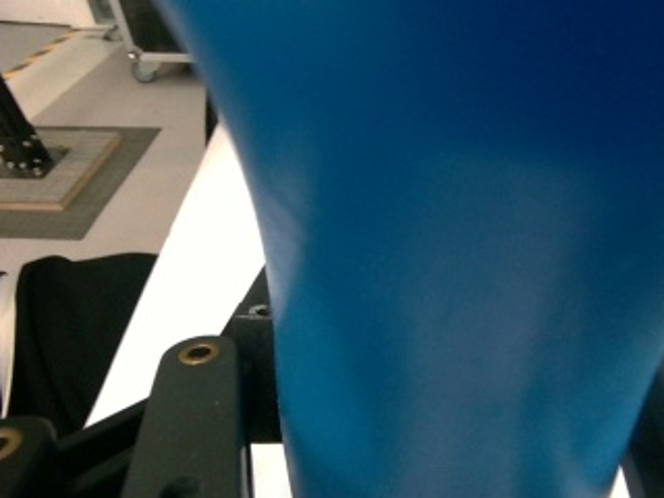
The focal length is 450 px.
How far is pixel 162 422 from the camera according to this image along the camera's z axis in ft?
0.208

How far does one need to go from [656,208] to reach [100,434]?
0.079 m

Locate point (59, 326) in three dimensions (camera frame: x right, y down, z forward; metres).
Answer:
(-0.185, 0.053, 0.325)

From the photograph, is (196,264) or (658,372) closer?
(658,372)

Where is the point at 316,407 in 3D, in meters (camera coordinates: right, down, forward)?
(-0.002, 0.024, 0.069)

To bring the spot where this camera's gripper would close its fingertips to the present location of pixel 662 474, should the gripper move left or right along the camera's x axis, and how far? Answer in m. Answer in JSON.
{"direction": "right", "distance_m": 0.029}

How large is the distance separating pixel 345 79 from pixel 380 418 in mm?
46

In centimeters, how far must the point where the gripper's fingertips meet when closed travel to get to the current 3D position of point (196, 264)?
16.6

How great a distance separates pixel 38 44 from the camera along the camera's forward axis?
2.388 meters

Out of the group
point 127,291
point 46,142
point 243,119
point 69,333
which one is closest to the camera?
point 243,119

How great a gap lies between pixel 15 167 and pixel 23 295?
141.7cm

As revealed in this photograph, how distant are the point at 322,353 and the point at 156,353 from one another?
17.0 centimetres

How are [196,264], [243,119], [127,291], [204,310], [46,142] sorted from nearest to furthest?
[243,119] < [204,310] < [196,264] < [127,291] < [46,142]

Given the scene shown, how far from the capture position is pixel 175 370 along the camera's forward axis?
7.4 cm

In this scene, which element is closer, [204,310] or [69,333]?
[204,310]

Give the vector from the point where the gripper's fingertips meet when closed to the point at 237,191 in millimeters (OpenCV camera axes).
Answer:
(-79, -43, 185)

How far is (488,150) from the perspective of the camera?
0.129 ft

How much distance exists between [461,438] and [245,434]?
3.1 cm

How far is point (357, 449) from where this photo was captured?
68mm

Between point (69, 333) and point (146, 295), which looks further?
point (69, 333)

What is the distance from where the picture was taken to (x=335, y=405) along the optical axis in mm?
66

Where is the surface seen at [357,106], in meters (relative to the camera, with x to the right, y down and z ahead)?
(0.002, -0.013, 0.041)

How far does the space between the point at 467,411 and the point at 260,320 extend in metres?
0.045

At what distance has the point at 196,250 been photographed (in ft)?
0.848

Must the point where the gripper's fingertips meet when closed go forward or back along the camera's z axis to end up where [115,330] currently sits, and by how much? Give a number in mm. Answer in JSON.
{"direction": "forward", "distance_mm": 221}

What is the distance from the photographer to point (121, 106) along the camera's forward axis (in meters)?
1.864

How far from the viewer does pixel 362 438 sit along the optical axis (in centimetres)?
6.7
